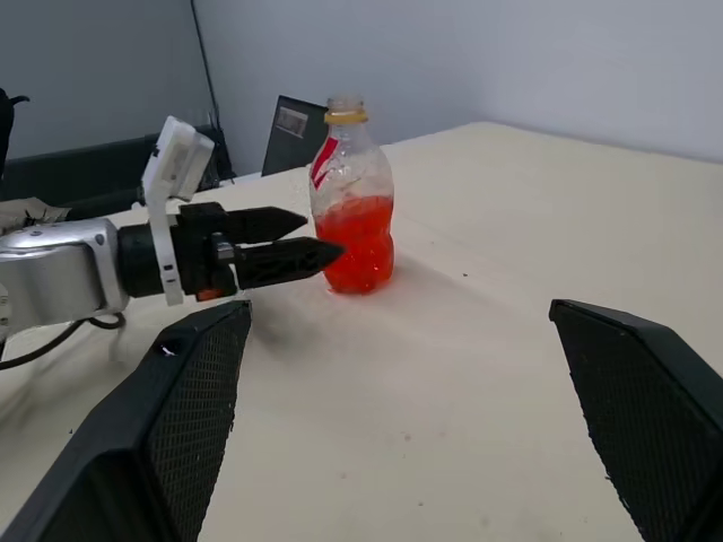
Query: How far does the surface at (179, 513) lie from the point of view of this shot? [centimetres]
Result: 6.6 centimetres
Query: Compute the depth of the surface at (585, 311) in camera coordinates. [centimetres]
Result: 9.1 centimetres
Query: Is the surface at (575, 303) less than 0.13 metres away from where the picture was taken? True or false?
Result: true
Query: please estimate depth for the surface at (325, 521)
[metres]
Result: 0.210 metres
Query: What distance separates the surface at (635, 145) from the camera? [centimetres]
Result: 65.9 centimetres
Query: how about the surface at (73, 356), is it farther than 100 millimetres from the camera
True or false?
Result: true
